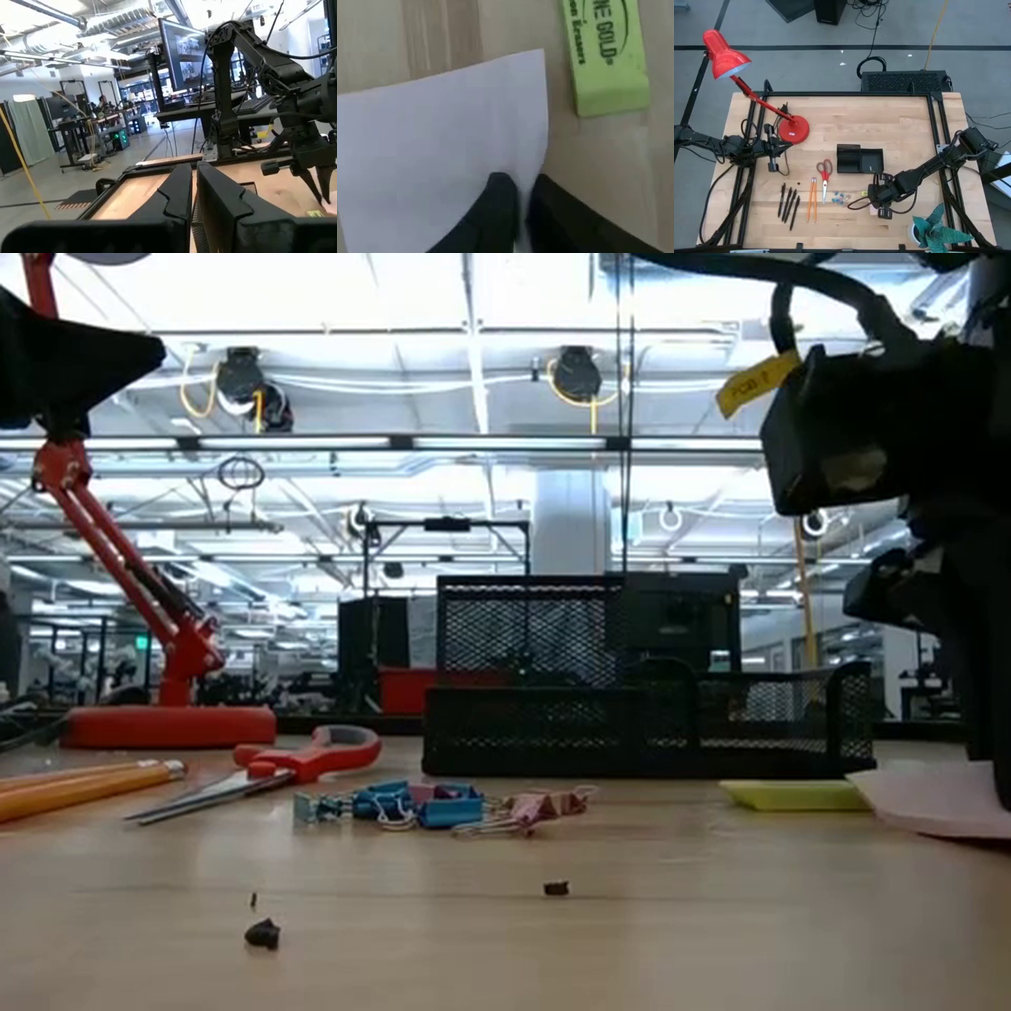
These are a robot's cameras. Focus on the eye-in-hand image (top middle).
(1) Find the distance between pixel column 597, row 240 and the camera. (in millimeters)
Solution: The distance between the lens and pixel column 597, row 240 is 65 mm.
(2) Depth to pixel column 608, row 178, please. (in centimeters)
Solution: Measured from the camera, pixel column 608, row 178 is 8.3 cm away.
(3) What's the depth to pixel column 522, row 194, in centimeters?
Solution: From the lens, pixel column 522, row 194 is about 9.8 cm away.
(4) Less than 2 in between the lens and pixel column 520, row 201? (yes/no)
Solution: No
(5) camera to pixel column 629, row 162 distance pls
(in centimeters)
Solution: Along the camera's viewing axis, pixel column 629, row 162 is 8.1 cm out.
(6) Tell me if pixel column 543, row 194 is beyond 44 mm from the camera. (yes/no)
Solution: Yes
